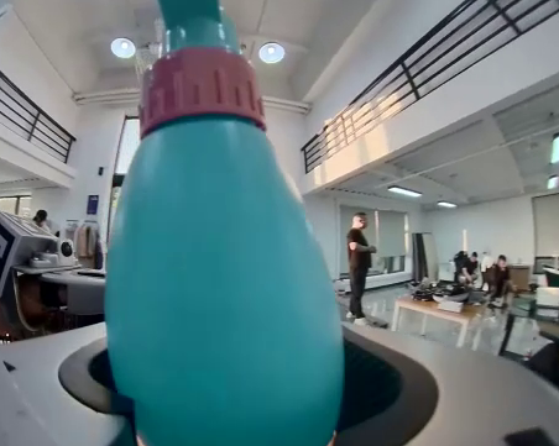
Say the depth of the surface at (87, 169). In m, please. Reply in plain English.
The camera is separated from the surface at (87, 169) by 2.67 metres.

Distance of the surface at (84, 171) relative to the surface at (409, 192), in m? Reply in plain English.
A straight line from the surface at (409, 192) to the surface at (84, 171) would be 6.99 metres long.

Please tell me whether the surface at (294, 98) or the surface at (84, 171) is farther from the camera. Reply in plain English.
Between the surface at (294, 98) and the surface at (84, 171), the object deeper in the scene is the surface at (294, 98).

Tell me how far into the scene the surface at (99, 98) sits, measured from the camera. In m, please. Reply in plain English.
From the lens, the surface at (99, 98) is about 2.56 metres away.

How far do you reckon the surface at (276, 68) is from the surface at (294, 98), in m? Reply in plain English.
The surface at (294, 98) lies at a distance from the surface at (276, 68) of about 0.91 metres.

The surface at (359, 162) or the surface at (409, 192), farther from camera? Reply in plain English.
From the camera's viewpoint, the farther of the surface at (359, 162) and the surface at (409, 192) is the surface at (409, 192).

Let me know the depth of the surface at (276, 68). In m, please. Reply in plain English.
The distance from the camera to the surface at (276, 68) is 4.08 metres.

